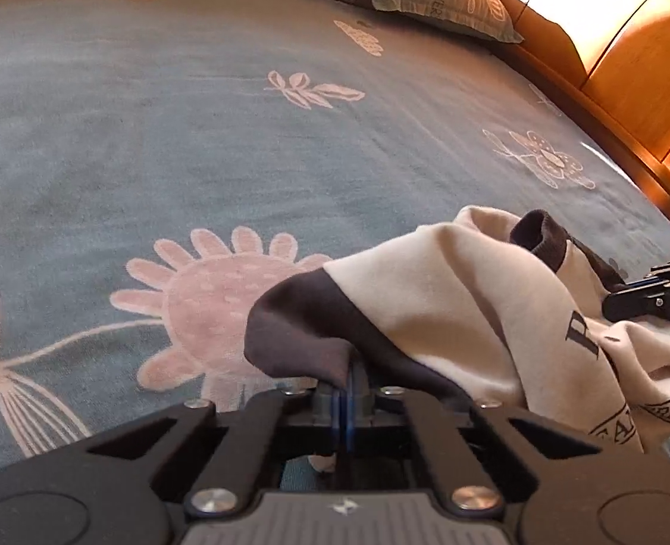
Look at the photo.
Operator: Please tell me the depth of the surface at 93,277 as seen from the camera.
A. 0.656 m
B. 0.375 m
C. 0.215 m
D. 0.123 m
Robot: C. 0.215 m
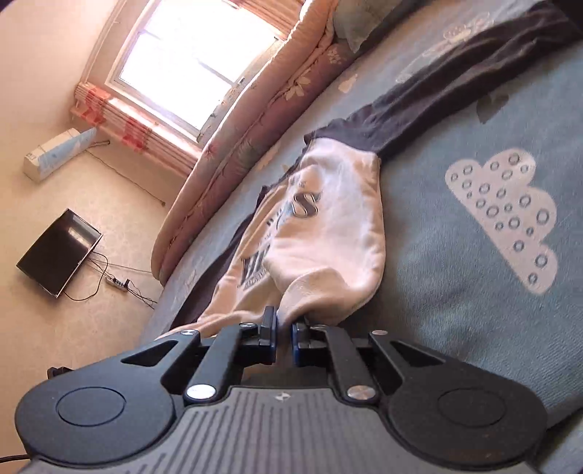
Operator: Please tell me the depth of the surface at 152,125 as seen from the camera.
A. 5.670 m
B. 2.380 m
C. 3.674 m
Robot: B. 2.380 m
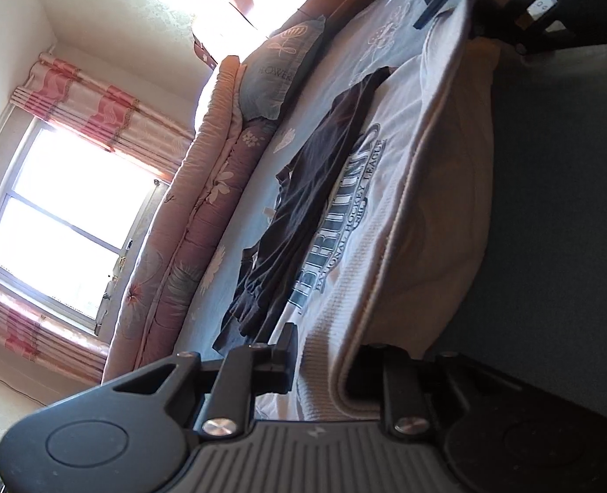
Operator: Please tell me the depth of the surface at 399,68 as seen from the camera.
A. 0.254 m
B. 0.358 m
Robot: B. 0.358 m
